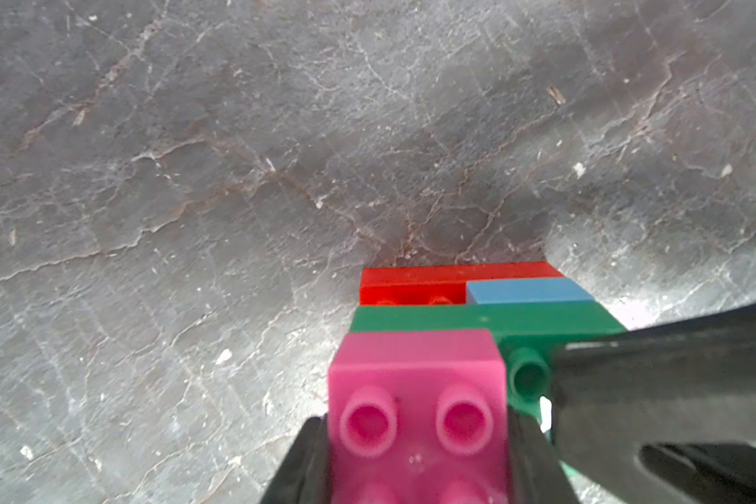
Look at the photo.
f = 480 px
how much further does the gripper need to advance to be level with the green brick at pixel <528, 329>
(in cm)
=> 1.8cm
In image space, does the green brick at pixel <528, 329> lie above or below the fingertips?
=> above
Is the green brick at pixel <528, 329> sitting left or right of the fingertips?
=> right
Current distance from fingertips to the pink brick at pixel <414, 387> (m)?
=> 0.022m
